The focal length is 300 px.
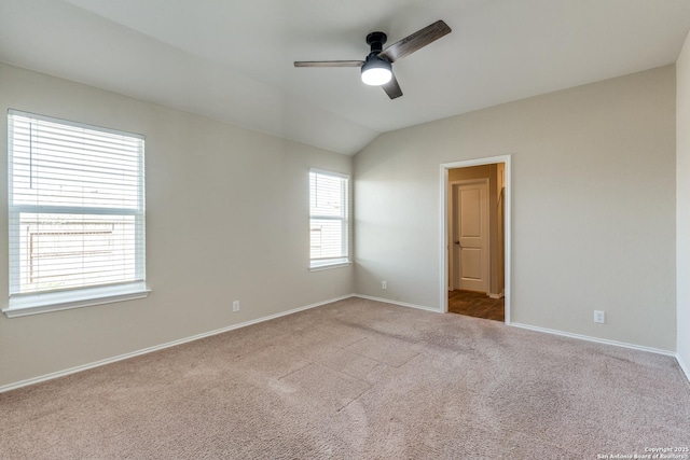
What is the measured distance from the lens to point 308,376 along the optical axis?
248cm

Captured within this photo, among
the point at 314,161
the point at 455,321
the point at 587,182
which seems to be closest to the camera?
the point at 587,182

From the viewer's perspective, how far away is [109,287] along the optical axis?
2.84 meters

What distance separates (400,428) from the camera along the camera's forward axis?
1835mm

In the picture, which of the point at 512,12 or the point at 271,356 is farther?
the point at 271,356

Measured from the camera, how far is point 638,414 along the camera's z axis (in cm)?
196

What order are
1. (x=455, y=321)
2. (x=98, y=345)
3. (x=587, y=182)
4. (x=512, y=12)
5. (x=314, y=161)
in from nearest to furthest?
(x=512, y=12), (x=98, y=345), (x=587, y=182), (x=455, y=321), (x=314, y=161)

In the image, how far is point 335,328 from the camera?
12.0ft

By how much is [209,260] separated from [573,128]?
4.28 m

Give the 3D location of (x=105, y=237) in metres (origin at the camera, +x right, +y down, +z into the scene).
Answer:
(-2.22, 0.07, 2.80)

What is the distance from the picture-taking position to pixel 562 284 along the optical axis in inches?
133

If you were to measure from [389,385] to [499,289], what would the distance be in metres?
3.91

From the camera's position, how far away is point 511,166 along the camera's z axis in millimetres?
3686

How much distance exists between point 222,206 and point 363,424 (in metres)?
2.73

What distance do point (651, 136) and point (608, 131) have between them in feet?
1.08

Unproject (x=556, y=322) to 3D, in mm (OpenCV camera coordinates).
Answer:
(2396, 1049, 3414)

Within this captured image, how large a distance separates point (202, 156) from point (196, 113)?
0.47m

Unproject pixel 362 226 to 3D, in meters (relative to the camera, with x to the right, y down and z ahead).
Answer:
(0.30, -0.06, 5.18)

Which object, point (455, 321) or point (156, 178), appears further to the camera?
point (455, 321)

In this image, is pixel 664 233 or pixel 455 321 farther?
pixel 455 321

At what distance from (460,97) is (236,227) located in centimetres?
310

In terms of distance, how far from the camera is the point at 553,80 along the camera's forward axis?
3.13 meters

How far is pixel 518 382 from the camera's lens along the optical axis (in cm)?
236
